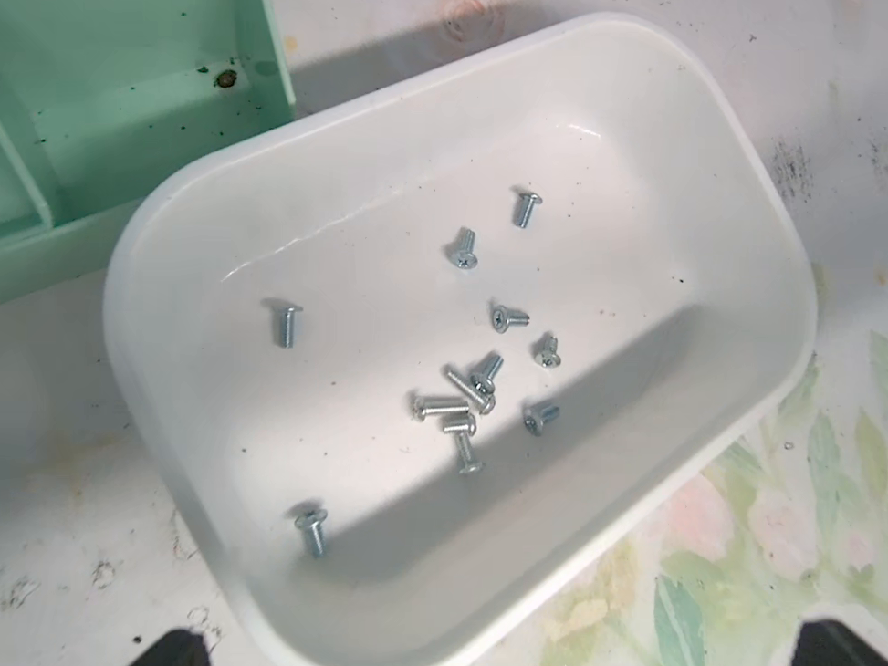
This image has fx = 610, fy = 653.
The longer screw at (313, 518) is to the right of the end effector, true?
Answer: No.
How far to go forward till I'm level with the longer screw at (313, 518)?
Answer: About 10.4 cm.
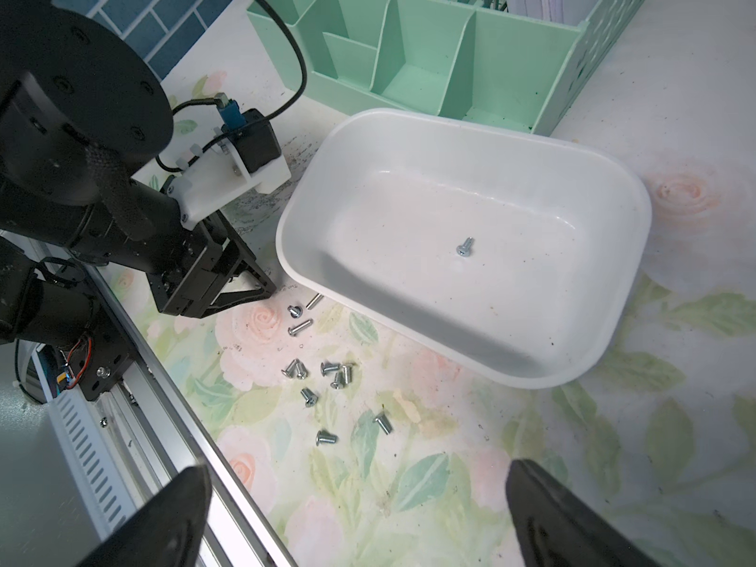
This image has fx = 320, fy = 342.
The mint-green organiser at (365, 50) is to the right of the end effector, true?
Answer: Yes.
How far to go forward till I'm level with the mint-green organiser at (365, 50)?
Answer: About 32.3 cm.
